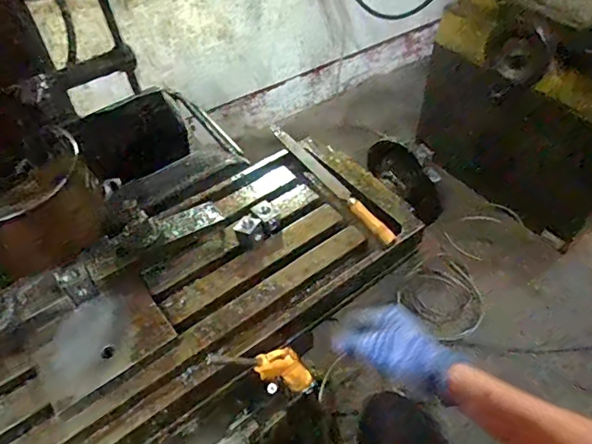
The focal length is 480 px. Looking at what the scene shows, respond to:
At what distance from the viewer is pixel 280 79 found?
6.800ft

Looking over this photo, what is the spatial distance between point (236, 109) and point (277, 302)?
62.24 inches

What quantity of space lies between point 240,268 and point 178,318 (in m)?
0.091

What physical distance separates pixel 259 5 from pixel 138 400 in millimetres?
1603

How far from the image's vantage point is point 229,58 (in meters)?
1.851

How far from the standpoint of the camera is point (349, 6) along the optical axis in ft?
6.519

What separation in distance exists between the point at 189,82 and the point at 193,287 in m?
1.404

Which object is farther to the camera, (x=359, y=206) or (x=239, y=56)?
(x=239, y=56)

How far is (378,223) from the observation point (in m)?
0.602

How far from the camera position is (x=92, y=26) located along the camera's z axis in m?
1.486

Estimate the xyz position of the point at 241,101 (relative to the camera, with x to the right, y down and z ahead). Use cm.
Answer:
(-22.8, -50.5, 202.1)

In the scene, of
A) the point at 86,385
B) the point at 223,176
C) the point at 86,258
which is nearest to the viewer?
the point at 86,385

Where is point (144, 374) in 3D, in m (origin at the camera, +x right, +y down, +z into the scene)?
(-0.154, 0.156, 0.494)

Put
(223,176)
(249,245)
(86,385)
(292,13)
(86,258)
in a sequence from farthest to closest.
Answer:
(292,13) → (223,176) → (249,245) → (86,258) → (86,385)

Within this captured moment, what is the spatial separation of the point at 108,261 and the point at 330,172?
31.6cm

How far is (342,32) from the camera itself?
6.733ft

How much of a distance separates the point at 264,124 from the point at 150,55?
0.599 metres

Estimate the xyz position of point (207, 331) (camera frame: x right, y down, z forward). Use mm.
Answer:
(-96, 119, 525)

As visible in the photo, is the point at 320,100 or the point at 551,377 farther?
the point at 320,100

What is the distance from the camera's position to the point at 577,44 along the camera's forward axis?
1045 mm

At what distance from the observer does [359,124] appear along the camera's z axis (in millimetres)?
2413

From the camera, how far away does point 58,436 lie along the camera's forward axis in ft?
1.520

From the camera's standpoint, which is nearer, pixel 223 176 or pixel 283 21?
pixel 223 176
